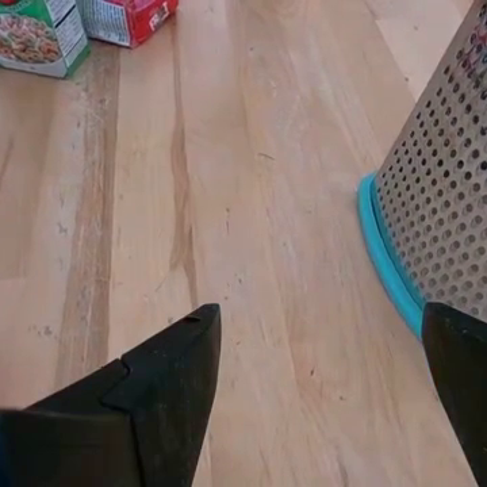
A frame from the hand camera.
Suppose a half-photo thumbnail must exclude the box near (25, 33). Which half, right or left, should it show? right
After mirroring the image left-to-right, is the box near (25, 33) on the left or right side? right
